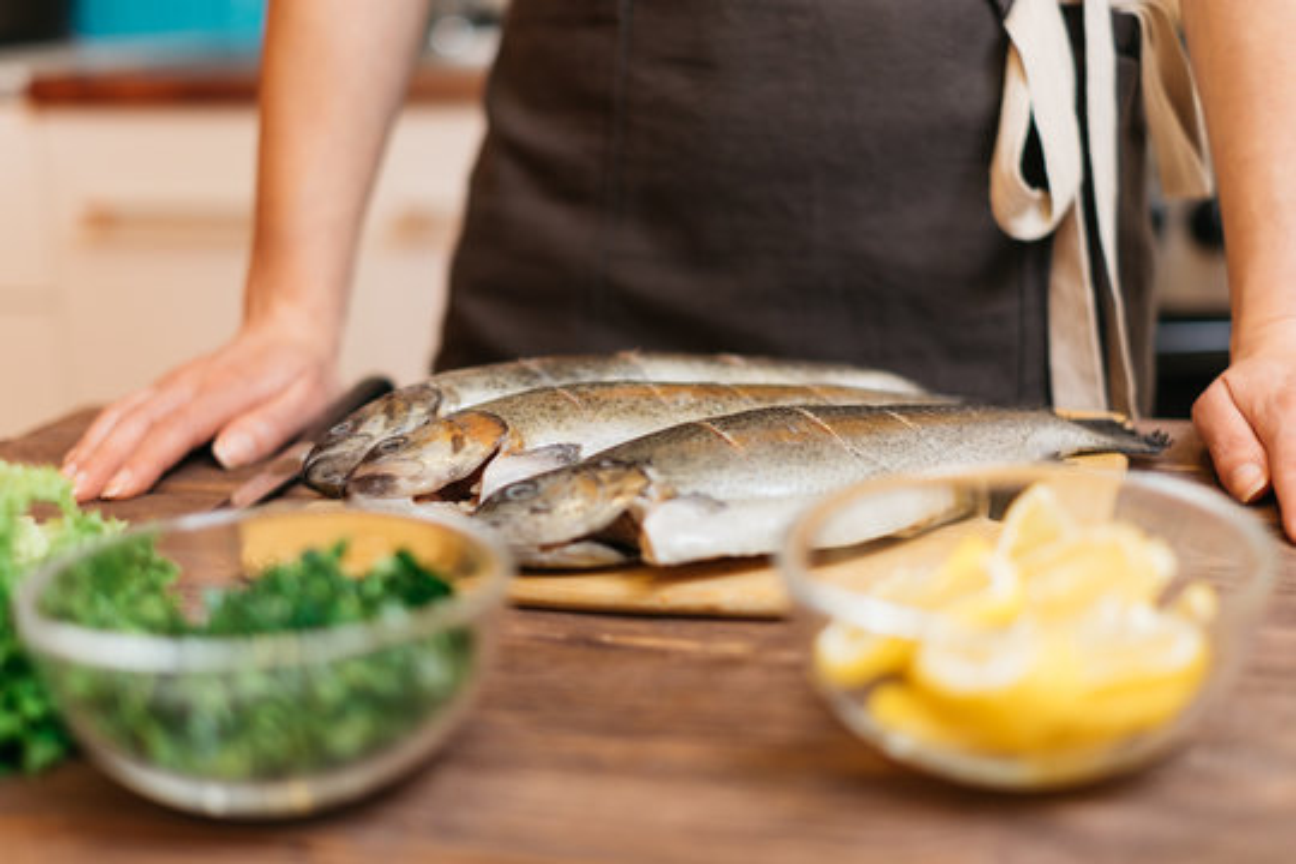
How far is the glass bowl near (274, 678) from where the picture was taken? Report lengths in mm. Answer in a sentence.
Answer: It's 558 millimetres away.
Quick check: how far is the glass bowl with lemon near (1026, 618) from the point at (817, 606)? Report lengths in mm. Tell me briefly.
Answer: Approximately 65 millimetres.
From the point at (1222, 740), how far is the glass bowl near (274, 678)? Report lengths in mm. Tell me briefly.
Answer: About 302 millimetres.
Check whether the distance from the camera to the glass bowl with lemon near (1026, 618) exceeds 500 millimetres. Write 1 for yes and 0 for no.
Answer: 1
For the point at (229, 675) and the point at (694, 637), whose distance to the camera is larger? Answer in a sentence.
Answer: The point at (694, 637) is the farther one.
